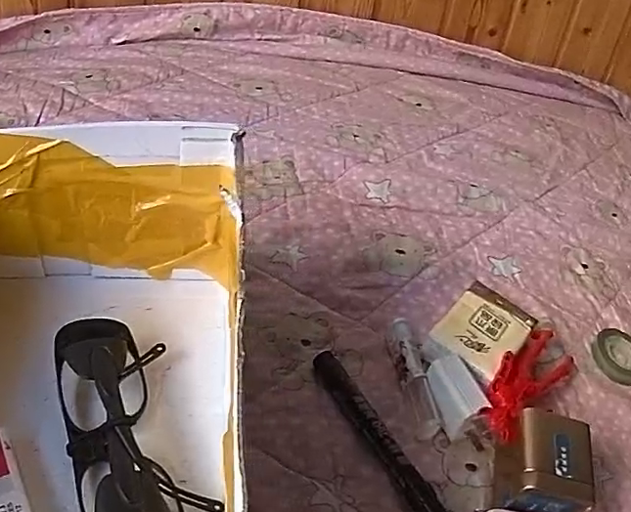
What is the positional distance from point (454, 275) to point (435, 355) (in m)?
0.10

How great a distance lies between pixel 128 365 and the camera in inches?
12.87

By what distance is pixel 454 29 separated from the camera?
75.9 cm

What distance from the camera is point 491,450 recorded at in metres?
0.34

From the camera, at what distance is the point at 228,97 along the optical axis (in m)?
0.62

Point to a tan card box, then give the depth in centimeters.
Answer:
[486, 326], 38.4 centimeters

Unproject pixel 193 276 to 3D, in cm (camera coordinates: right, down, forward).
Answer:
(-8.1, 1.2, 39.6)

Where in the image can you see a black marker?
(383,445)

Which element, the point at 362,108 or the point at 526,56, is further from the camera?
the point at 526,56

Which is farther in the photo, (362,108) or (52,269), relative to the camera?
(362,108)

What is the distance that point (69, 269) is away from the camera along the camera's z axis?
0.39 meters

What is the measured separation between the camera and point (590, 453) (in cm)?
29.7

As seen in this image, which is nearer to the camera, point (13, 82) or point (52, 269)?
point (52, 269)

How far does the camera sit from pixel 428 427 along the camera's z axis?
0.34 metres

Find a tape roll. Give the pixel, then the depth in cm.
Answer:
(619, 354), 42.7 cm

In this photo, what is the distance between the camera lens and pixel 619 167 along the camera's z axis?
68.4 cm

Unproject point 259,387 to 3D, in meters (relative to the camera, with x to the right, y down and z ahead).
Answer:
(-0.033, 0.077, 0.347)

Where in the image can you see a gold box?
(553, 453)

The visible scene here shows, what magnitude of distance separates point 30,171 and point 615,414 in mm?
416

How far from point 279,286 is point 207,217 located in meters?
0.08

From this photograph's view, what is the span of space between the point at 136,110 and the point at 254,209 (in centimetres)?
19.5

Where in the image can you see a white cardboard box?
(228, 445)
